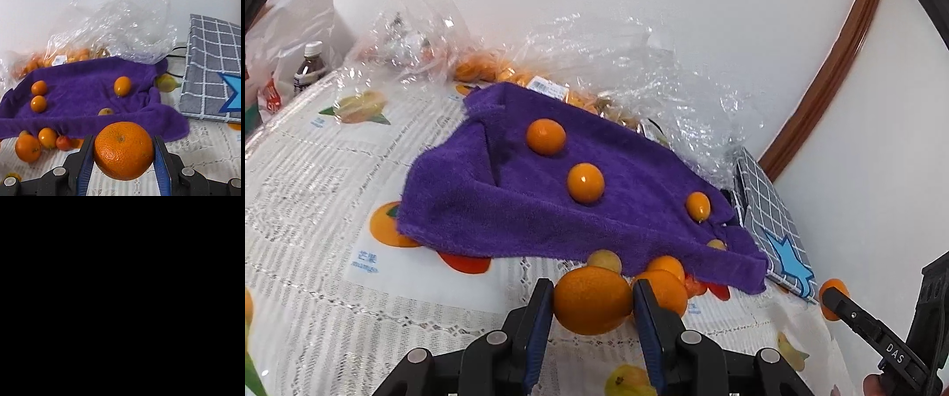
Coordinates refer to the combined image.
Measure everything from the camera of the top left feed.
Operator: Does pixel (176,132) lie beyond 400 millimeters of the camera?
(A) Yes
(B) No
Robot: B
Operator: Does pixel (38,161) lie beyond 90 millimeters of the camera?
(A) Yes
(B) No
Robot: A
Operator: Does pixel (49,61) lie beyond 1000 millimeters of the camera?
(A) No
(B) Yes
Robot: A
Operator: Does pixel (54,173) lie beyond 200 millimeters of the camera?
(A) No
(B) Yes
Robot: A
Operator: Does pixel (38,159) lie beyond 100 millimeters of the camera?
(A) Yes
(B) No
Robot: A
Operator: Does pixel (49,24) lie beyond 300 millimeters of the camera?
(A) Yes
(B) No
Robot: A
